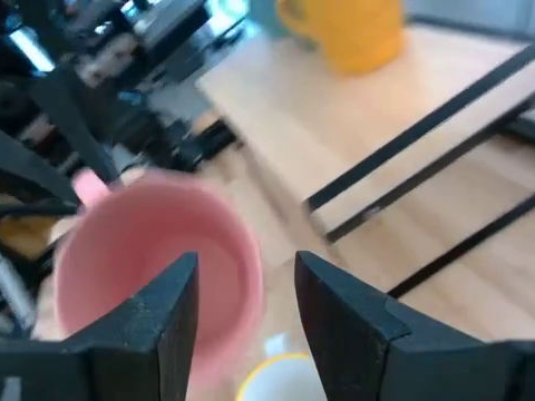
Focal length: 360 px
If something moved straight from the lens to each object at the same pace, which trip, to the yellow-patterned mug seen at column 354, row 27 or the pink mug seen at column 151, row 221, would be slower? The yellow-patterned mug
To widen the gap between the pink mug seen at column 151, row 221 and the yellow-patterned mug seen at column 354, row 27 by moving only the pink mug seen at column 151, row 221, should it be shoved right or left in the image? Left
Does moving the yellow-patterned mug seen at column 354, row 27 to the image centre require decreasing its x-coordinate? Yes
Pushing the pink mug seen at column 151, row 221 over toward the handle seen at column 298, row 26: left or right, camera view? Right
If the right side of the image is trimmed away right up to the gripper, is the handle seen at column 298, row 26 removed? Yes
